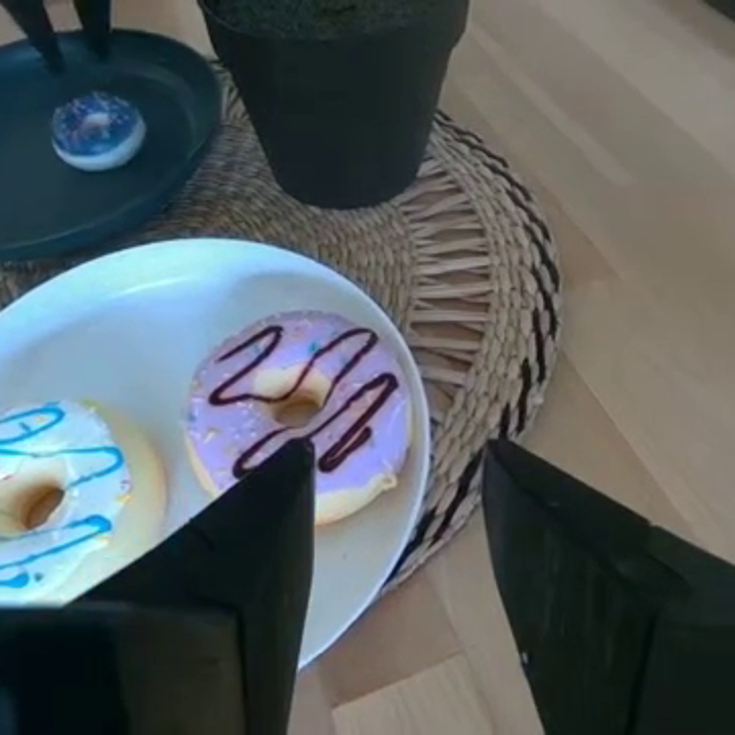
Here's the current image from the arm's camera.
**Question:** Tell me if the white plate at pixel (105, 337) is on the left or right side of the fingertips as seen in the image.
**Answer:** left

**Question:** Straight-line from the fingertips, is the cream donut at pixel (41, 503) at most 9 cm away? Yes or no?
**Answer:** no

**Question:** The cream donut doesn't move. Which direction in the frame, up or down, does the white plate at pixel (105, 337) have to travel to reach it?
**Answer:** down

